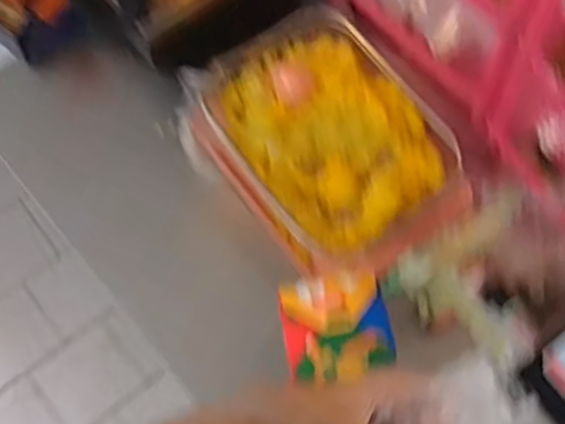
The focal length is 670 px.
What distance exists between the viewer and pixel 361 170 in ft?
2.600

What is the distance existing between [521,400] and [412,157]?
30.6 centimetres

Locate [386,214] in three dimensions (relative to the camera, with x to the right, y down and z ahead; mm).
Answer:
(117, 3, 743)

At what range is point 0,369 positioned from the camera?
1.683 meters

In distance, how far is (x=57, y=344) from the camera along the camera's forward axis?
1679 mm

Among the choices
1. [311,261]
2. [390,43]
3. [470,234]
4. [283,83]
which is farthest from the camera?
[390,43]

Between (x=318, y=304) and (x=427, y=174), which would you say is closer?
(x=318, y=304)

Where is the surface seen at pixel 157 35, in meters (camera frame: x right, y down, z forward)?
(-0.139, -0.200, 0.789)

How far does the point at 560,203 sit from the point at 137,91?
58.4 cm

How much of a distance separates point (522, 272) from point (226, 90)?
413 millimetres

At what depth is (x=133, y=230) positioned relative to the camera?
101.9 cm

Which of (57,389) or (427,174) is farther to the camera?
(57,389)

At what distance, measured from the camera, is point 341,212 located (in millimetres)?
769

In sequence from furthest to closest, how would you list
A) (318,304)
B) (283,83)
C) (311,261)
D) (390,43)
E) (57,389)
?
1. (57,389)
2. (390,43)
3. (283,83)
4. (311,261)
5. (318,304)

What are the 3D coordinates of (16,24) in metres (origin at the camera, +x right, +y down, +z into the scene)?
(-0.343, -0.242, 0.919)

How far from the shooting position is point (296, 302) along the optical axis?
66.0cm

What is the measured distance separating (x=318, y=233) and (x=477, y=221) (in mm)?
233

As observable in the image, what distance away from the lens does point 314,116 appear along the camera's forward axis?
2.665ft

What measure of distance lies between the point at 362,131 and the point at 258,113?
0.125m

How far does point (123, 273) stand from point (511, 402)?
0.602m

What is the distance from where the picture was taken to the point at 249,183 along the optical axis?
0.789 meters

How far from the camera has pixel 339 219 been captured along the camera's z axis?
0.765 m
